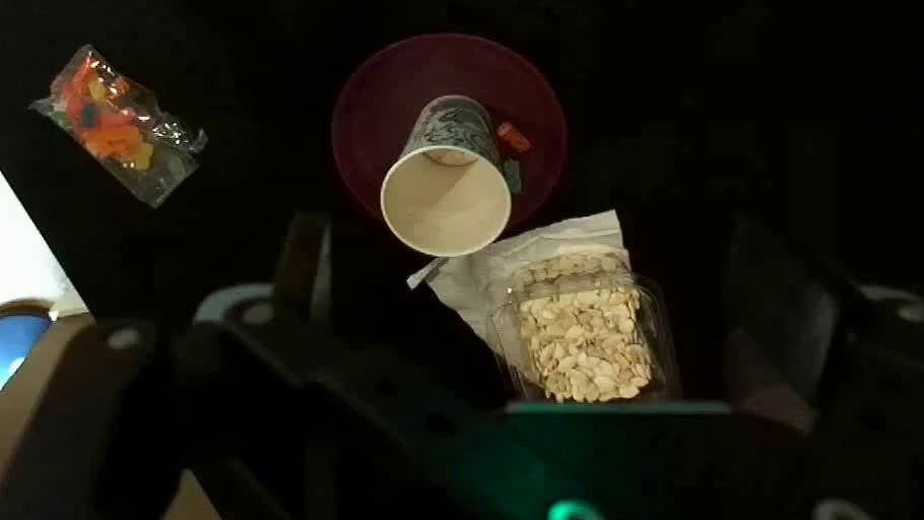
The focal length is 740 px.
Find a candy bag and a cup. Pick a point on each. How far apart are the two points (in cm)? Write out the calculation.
Candy bag: at (112, 121), depth ≈ 62.6 cm
Cup: at (451, 183), depth ≈ 59.1 cm
Offset in the image plane ≈ 28.6 cm
Depth offset = 62.6 − 59.1 = 3.5 cm
Total distance = √(offset in the image plane² + depth offset²) = √(28.6² + 3.5²) = 28.8 cm
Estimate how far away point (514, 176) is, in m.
0.60
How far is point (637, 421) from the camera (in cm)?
9.5
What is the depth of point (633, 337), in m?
0.65
